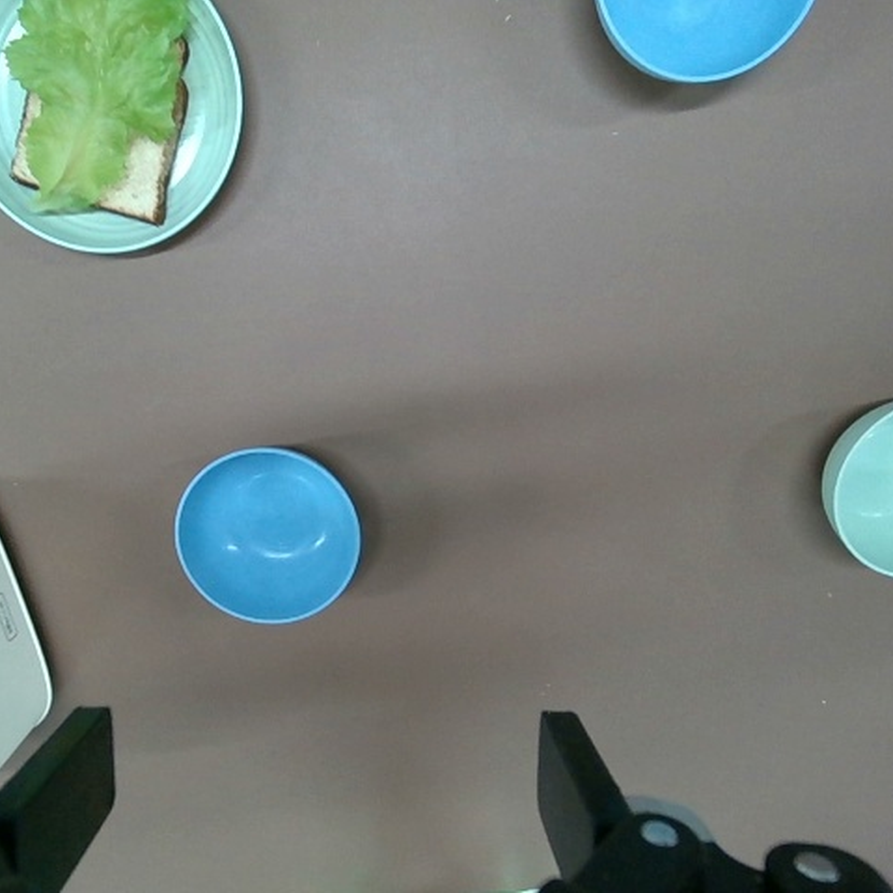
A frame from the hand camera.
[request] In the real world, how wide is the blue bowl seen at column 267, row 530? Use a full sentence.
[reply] The physical width of the blue bowl seen at column 267, row 530 comes out to 0.135 meters.
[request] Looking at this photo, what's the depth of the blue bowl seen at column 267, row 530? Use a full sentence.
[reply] The camera's distance to the blue bowl seen at column 267, row 530 comes out to 0.569 meters.
